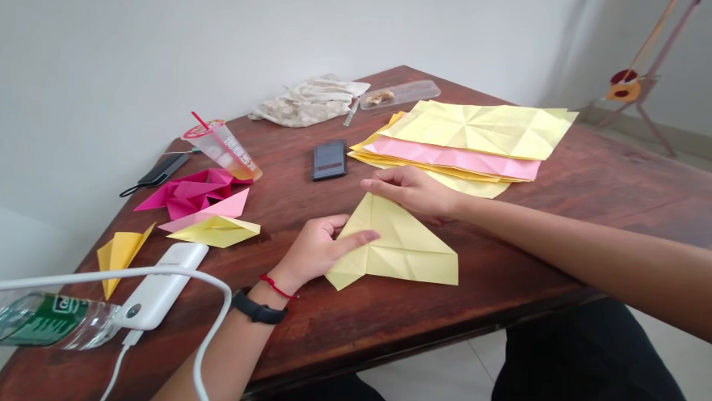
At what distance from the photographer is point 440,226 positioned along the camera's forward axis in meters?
0.365

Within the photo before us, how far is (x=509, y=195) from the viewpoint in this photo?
370 mm

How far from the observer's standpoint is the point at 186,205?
50.3cm

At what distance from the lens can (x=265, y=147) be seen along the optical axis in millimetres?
650

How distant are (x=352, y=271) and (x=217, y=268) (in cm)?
22.7

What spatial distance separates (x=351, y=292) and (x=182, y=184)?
452 mm

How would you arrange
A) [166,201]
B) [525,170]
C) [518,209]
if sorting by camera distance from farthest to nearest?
[166,201]
[525,170]
[518,209]

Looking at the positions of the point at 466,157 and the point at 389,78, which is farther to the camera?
the point at 389,78

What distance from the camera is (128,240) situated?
18.48 inches

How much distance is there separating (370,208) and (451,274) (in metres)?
0.132

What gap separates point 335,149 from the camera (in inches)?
20.76

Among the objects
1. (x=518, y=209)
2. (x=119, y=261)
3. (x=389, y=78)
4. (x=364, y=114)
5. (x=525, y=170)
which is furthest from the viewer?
(x=389, y=78)

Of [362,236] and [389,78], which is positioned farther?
[389,78]

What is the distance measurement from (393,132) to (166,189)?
1.774 feet

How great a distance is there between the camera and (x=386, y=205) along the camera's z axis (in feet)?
1.079

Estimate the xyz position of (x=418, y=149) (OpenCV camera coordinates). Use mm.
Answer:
(116, -128, 465)

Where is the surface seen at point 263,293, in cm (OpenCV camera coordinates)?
(-10.0, 13.0, 29.2)

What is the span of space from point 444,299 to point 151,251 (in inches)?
20.35

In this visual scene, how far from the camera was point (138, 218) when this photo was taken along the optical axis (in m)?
0.552

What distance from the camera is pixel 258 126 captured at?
77.1 cm

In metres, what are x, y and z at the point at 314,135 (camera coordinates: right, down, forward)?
(-0.111, -0.233, 0.638)

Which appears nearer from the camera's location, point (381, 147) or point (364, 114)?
point (381, 147)

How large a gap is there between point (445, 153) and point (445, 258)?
0.780 feet
